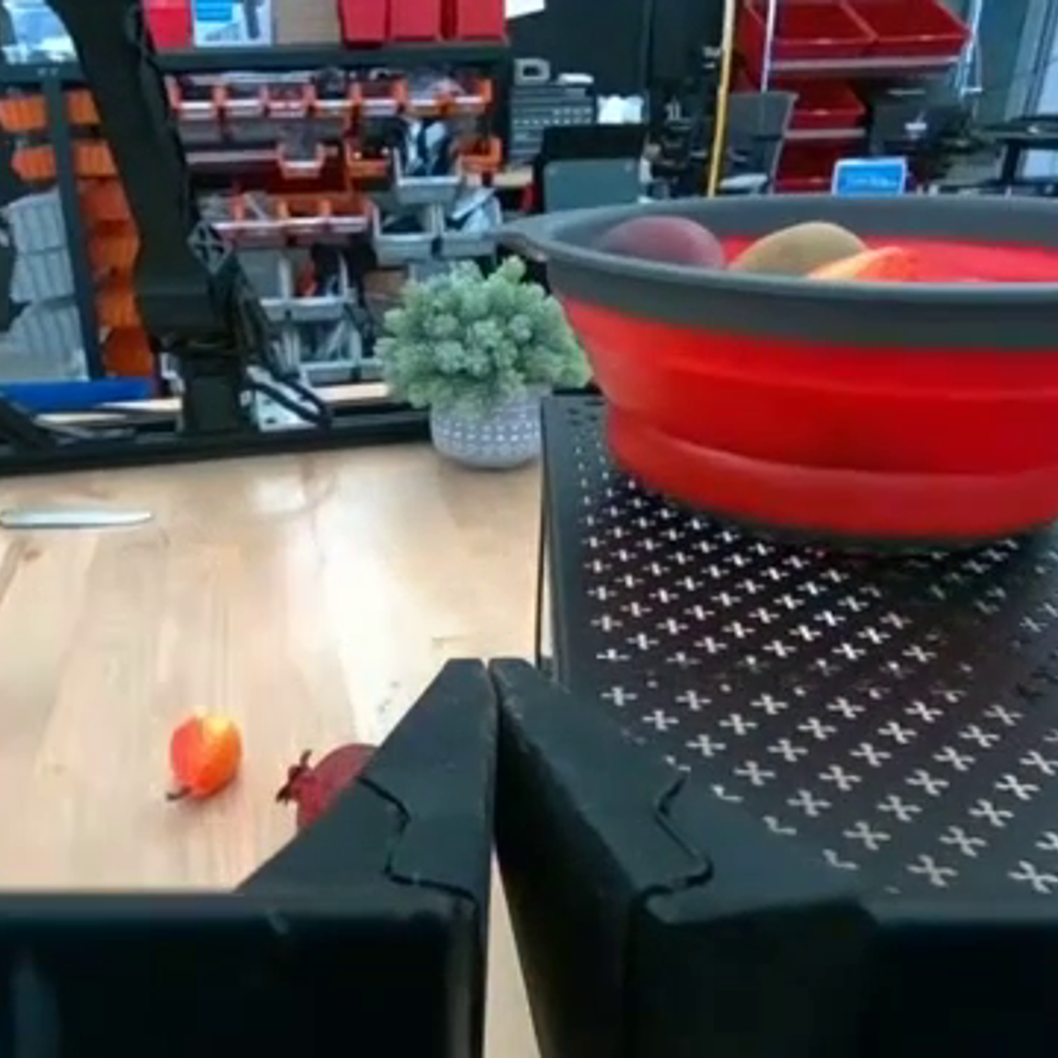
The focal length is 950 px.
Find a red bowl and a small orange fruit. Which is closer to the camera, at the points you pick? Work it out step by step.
Red bowl: at (886, 412), depth ≈ 22.6 cm
Small orange fruit: at (204, 745), depth ≈ 38.9 cm
Comparison: 22.6 < 38.9
Closer to the camera: red bowl
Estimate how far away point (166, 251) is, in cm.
67.2
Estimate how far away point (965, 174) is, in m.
2.70
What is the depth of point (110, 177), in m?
2.44
